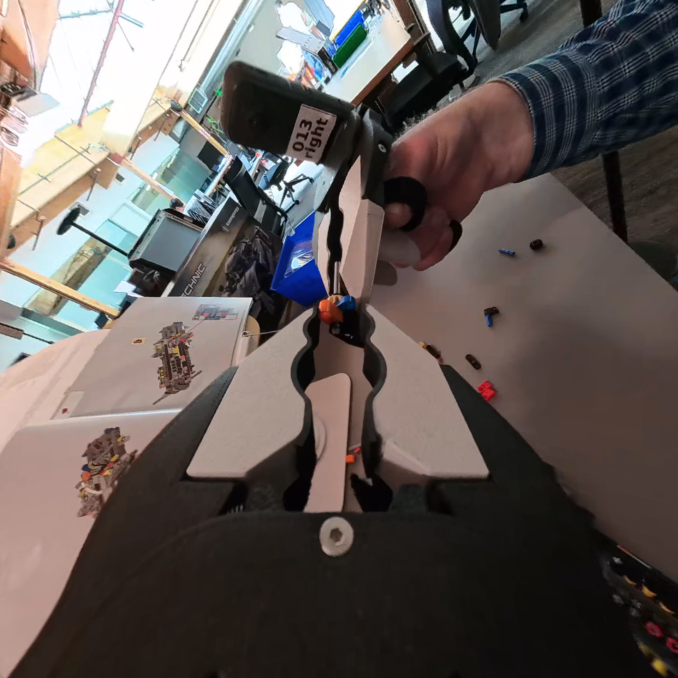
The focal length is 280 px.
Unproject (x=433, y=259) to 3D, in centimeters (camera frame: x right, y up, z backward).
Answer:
(7.9, 6.7, -23.8)

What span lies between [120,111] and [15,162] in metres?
1.99

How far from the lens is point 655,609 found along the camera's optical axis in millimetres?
167

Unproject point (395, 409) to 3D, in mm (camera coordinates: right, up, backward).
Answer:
(15, -19, -78)

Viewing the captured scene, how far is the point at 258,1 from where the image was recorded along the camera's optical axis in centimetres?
416.2

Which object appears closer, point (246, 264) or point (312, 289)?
point (312, 289)

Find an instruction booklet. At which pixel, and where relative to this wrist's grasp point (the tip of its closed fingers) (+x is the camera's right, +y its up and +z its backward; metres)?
[165, 359], offset (-0.235, -0.043, -0.233)

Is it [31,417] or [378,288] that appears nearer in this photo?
[31,417]

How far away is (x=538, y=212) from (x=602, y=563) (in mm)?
392

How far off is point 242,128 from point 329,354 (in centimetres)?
40.2

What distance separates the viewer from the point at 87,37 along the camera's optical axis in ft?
12.61

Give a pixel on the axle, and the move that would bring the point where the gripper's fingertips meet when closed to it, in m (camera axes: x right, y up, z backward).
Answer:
[335, 271], offset (-0.002, 0.024, -0.016)

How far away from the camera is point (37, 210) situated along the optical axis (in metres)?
4.89

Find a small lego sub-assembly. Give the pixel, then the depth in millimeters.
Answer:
[333,311], 142 millimeters

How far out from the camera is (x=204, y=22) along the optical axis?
4.58 m

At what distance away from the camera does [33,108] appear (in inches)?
123.24

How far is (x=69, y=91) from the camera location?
12.908 ft

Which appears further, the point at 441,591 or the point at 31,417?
the point at 31,417

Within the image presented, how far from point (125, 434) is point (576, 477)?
41.4 cm

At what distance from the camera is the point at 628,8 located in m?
0.23

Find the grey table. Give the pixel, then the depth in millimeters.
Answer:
(550, 330), 307 millimeters
